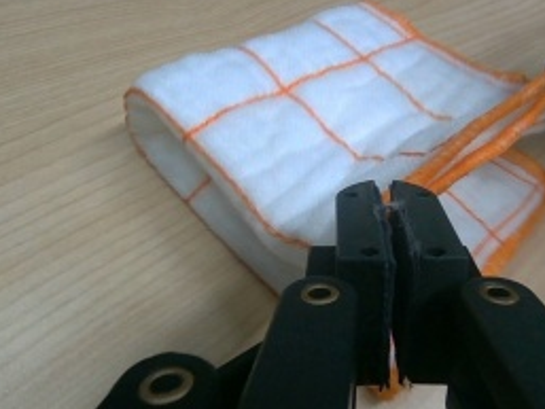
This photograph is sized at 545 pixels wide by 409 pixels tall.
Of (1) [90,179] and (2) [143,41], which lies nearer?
(1) [90,179]

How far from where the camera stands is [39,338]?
0.473 feet

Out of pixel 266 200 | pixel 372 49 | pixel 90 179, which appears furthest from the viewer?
pixel 372 49

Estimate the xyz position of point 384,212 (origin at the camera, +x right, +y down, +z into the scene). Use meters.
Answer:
(0.024, 0.002, 0.095)

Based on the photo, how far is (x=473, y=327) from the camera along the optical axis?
0.203 ft

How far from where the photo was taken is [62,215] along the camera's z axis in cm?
16.8

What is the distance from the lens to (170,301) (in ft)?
0.508

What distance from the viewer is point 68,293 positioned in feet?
0.501

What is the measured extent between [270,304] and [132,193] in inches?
2.57

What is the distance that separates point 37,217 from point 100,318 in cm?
4.4

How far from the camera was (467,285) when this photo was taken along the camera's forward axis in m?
0.070

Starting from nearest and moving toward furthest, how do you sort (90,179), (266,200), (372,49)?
(266,200)
(90,179)
(372,49)

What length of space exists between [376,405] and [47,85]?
17.7 cm

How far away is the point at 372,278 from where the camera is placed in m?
0.077

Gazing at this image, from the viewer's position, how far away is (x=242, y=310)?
0.156m

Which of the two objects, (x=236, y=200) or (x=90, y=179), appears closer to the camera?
(x=236, y=200)

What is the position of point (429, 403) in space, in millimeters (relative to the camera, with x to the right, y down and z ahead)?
(51, 65, 144)

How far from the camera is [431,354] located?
7.5 cm

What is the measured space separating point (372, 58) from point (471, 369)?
0.169 meters

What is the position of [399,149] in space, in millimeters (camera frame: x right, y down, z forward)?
(51, -22, 179)

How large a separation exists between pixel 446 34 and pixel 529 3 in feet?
0.341

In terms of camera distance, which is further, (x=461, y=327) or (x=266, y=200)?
(x=266, y=200)

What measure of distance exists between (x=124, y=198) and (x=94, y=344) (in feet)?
0.175
